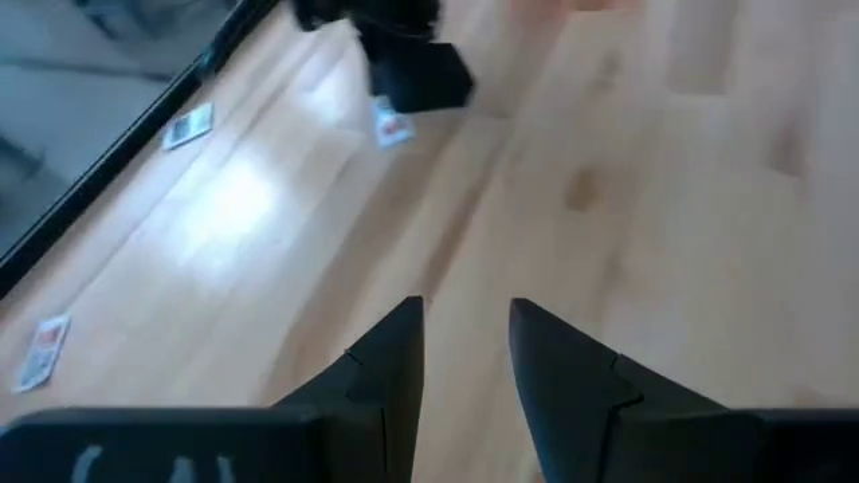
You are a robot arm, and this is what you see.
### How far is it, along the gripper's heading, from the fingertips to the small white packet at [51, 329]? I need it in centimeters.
21.9 centimeters

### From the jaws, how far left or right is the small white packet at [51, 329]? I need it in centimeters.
33.2 centimeters left

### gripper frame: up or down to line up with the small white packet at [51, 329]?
down

